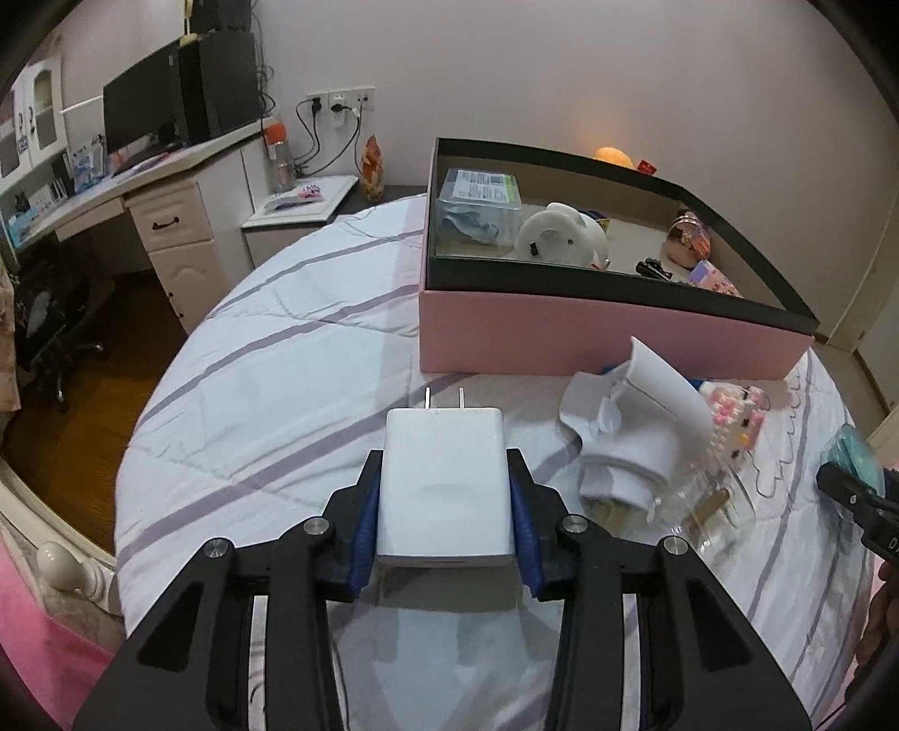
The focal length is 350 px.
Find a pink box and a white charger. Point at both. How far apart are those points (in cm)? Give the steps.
Pink box: at (606, 331), depth ≈ 14.1 cm
White charger: at (444, 483), depth ≈ 9.2 cm
Offset in the image plane ≈ 8.7 cm
Depth offset = 14.1 - 9.2 = 4.9 cm
Total distance = √(offset in the image plane² + depth offset²) = √(8.7² + 4.9²) = 10.0 cm
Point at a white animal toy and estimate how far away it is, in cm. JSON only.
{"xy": [561, 239], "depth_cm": 16.5}
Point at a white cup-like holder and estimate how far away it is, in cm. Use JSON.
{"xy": [636, 438], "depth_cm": 10.2}
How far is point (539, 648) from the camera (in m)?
0.084
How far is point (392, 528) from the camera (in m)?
0.084
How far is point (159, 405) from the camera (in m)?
0.136
